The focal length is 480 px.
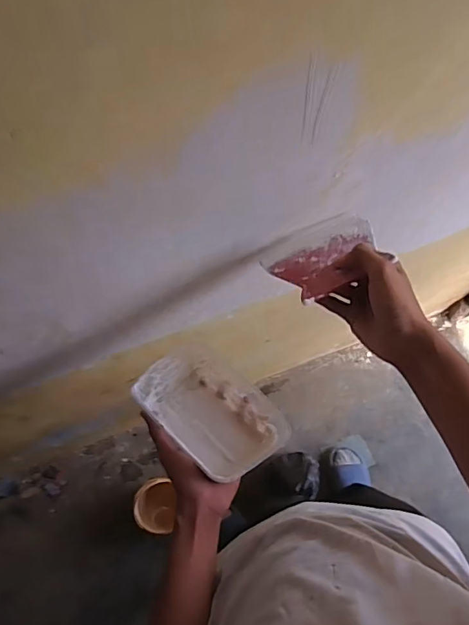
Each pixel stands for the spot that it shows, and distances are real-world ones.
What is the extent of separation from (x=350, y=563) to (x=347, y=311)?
0.26 meters

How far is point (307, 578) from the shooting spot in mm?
389

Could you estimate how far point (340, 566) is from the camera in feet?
1.32

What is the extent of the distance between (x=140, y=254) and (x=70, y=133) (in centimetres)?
19.1

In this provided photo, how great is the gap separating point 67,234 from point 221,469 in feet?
0.97

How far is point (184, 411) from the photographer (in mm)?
585

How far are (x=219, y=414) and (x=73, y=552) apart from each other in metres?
1.11

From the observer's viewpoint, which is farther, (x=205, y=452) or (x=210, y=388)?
(x=210, y=388)

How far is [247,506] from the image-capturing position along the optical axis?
1.33m

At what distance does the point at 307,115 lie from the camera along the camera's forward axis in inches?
16.08

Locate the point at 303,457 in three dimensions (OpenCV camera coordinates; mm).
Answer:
(204, 449, 1377)

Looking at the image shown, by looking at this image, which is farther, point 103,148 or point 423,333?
point 423,333

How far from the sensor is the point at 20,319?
0.55 metres

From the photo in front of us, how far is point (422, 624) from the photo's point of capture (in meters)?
0.29

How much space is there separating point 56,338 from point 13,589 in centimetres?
117.1

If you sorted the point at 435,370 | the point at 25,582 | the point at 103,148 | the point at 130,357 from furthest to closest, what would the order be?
the point at 25,582
the point at 130,357
the point at 435,370
the point at 103,148

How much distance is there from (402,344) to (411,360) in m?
0.02

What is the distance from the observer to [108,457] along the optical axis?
1.54 meters

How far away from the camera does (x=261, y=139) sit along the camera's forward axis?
414 millimetres

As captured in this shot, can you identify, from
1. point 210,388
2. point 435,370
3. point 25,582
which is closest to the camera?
point 435,370

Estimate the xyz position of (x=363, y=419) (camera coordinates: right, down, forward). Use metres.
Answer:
(0.430, 0.375, 1.576)

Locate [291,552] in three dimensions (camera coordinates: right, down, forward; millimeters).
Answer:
(56, 243, 440)
